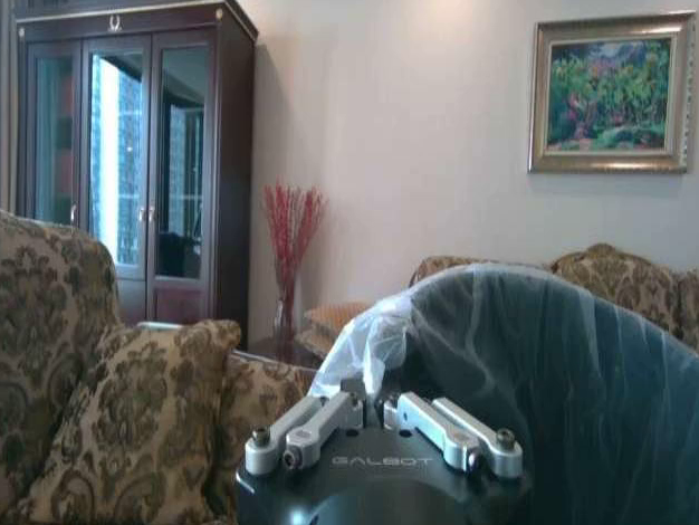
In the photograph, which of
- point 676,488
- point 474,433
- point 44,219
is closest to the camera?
point 474,433

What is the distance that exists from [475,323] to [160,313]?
2.313 m

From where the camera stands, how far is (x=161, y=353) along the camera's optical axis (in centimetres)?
95.4

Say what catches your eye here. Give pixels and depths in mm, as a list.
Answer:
- bin [548,387]: 255 mm

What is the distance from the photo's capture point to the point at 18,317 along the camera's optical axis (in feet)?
2.939

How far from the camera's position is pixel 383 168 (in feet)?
7.761

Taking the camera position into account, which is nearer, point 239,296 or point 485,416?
point 485,416

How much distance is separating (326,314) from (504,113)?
4.641 ft

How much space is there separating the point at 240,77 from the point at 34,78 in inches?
57.40

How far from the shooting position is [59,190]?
98.52 inches

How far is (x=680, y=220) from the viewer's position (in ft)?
6.586

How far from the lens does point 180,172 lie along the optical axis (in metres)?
2.258

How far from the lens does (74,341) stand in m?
1.016

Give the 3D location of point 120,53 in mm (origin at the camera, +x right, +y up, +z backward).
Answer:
(-1467, 1005, -2332)

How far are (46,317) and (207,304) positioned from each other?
1.217 meters

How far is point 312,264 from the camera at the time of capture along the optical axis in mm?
2454

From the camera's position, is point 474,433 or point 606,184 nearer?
point 474,433

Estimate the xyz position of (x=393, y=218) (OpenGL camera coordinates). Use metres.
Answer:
(0.286, 0.216, -2.345)
